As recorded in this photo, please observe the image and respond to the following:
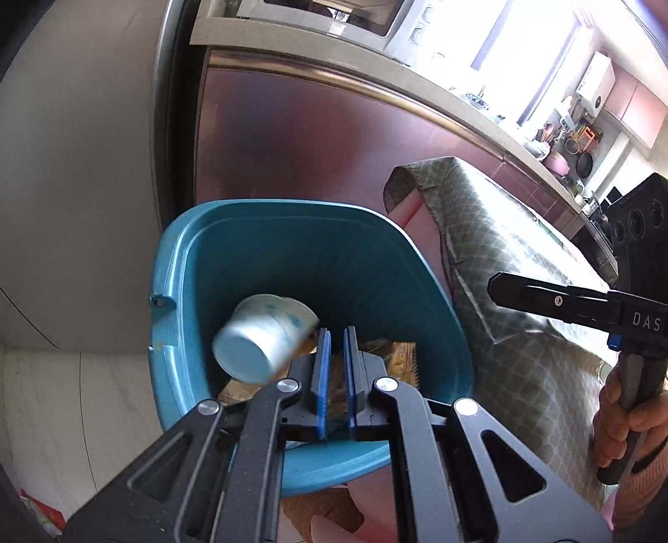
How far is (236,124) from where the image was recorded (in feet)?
1.052

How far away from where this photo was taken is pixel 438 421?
0.208 ft

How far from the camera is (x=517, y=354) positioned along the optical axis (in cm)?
12.6

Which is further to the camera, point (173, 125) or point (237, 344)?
point (173, 125)

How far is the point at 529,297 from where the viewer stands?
127 mm

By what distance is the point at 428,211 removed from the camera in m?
0.317

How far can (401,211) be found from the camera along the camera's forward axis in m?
0.385

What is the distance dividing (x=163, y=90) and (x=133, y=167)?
0.333 ft

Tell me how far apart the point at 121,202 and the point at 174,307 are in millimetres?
263

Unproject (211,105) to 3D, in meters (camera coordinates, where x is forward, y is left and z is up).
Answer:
(0.280, 0.180, 0.235)

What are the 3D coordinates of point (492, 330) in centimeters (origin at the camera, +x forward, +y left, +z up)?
(14.9, -10.6, -4.1)

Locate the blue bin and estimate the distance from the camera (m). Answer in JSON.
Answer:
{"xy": [201, 234], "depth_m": 0.163}

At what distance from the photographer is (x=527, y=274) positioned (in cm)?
17.2

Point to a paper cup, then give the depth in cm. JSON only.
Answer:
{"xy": [259, 338], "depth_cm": 19.9}

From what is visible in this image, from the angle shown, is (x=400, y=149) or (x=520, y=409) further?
(x=400, y=149)

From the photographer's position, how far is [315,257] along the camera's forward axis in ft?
0.792

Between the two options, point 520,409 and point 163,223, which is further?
point 163,223

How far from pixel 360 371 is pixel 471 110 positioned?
559mm

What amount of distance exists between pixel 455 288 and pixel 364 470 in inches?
6.45
